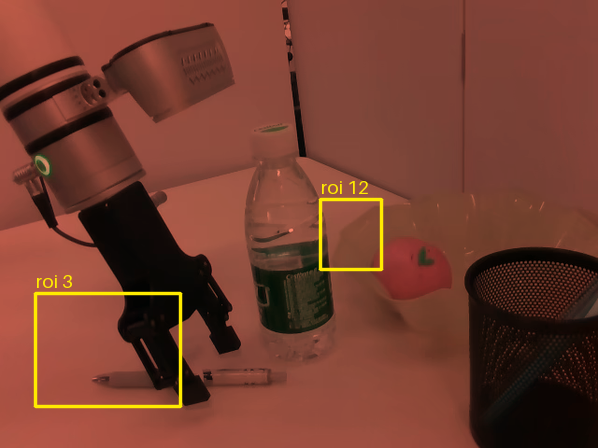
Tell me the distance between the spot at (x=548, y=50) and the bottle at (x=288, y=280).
about 30.1 cm
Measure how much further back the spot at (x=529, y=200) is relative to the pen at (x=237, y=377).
about 11.7 cm
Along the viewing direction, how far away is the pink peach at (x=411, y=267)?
about 45.4 cm
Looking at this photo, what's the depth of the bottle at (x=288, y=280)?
about 40.4 cm
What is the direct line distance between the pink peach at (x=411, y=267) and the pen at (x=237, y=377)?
about 16.0 cm
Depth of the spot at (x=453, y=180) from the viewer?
about 64.4 cm
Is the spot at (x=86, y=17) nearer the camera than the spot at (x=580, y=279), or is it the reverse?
the spot at (x=580, y=279)
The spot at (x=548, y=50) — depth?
about 48.7 cm
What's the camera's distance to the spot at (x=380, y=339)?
about 45.8 cm
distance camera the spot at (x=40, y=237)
about 74.7 cm
